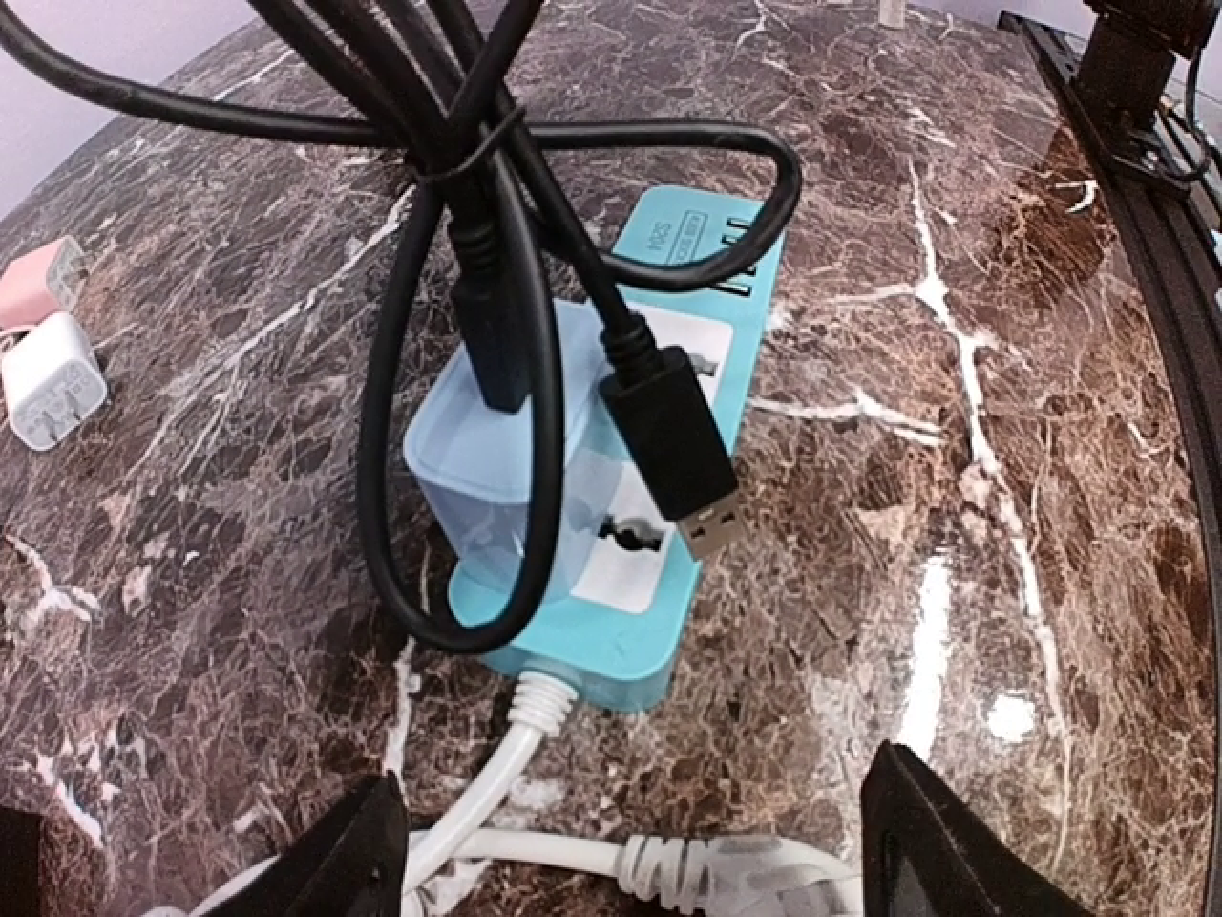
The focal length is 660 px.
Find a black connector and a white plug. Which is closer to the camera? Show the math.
Black connector: pixel (659, 409), depth ≈ 10.1 cm
White plug: pixel (52, 381), depth ≈ 18.6 cm
Comparison: 10.1 < 18.6
Closer: black connector
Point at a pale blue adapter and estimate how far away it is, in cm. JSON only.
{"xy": [617, 654], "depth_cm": 12.4}
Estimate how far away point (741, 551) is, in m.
0.167
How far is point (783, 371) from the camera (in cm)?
19.9
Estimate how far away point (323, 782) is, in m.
0.137
